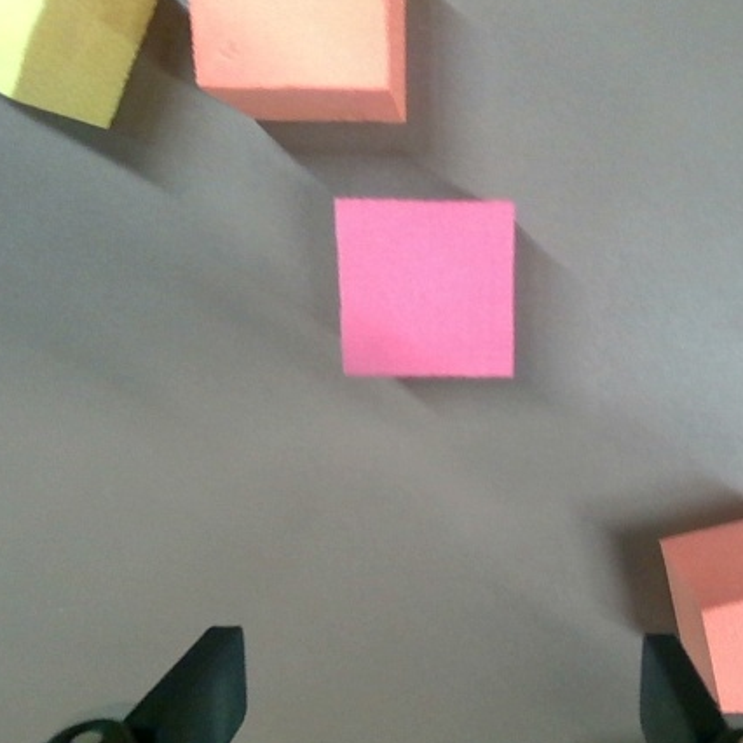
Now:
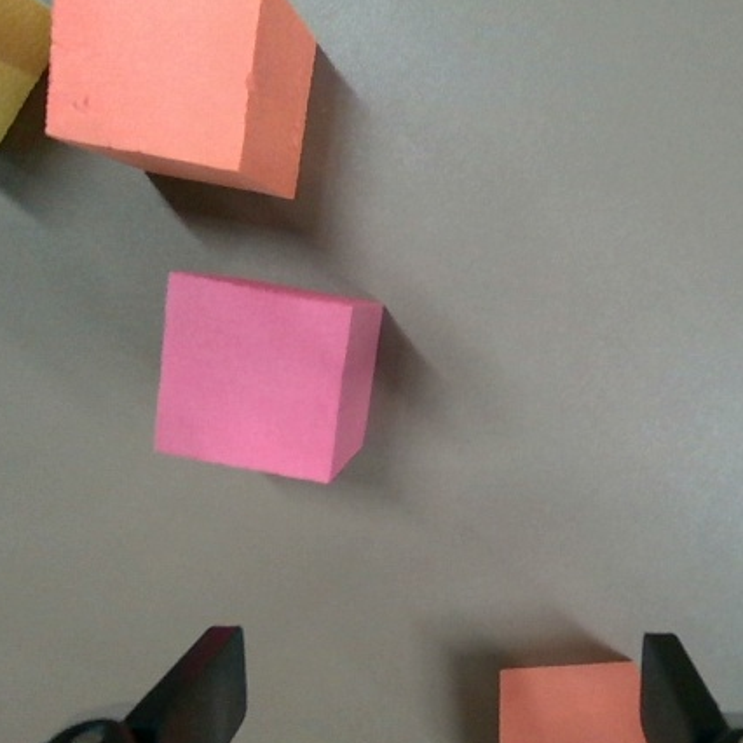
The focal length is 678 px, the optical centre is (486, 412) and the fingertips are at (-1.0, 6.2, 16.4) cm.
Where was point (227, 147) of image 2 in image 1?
[374, 66]
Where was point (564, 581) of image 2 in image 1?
[711, 447]
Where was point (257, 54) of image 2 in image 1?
out of view
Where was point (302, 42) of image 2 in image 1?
out of view
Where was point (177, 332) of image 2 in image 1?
[350, 255]
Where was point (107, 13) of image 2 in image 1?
out of view
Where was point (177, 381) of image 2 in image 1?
[357, 302]
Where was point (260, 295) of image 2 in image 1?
[422, 207]
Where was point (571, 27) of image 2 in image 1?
out of view
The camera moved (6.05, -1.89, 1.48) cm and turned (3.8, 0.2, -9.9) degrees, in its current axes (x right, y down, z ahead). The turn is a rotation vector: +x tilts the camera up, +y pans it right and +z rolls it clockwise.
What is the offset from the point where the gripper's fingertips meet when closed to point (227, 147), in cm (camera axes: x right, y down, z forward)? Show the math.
Same point in image 1: (374, 66)
Lens distortion: small
Corrected for the turn = (374, 66) rotated by (-3.8, -0.2, 9.9) degrees = (431, 107)
Shift in x = 431 - 227 = 204 px
Pixels from centre = 431 - 486 = -55 px
Depth = (focal length * move right - pixels from centre * move ahead) / shift = (678 * 6.05 - (-55) * 1.48) / 204 = (4101.9 - (-81.4)) / 204 = 4183.3 / 204 = 20.5 cm
Right of the camera = (x - centre x) * depth / focal length = (227 - 486) * 20.5 / 678 = -7.8 cm
Down from the camera = (y - centre y) * depth / focal length = (147 - 412) * 20.5 / 678 = -8.0 cm
Offset = (right, down, depth) - fingertips = (-7.8, -8.0, 20.5) - (-1.0, 6.2, 16.4) = (-6.8, -14.2, 4.1) cm
Is that point where the fingertips would close? no
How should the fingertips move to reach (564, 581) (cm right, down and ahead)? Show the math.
Same point in image 1: (711, 447)
Lens distortion: small
Corrected for the turn = (711, 447) rotated by (-3.8, -0.2, 9.9) degrees = (697, 530)
Shift in x = 697 - 564 = 133 px
Pixels from centre = 697 - 486 = 211 px
Depth = (focal length * move right - pixels from centre * move ahead) / shift = (678 * 6.05 - 211 * 1.48) / 133 = (4101.9 - 312.28) / 133 = 3789.62 / 133 = 28.5 cm
Right of the camera = (x - centre x) * depth / focal length = (564 - 486) * 28.5 / 678 = 3.3 cm
Down from the camera = (y - centre y) * depth / focal length = (581 - 412) * 28.5 / 678 = 7.1 cm
Offset = (right, down, depth) - fingertips = (3.3, 7.1, 28.5) - (-1.0, 6.2, 16.4) = (4.3, 0.9, 12.1) cm
Is that point where the fingertips would close? no
